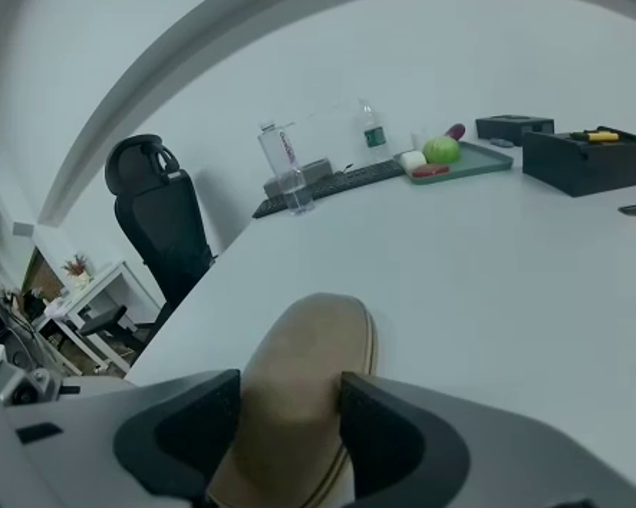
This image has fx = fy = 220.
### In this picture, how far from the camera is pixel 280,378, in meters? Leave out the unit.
0.099

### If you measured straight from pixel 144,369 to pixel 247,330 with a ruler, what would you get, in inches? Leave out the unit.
6.6

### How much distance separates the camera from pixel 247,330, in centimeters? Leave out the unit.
23.4

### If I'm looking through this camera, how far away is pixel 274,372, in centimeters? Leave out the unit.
10.2

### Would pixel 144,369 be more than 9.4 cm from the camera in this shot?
yes

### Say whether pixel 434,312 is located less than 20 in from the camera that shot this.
yes

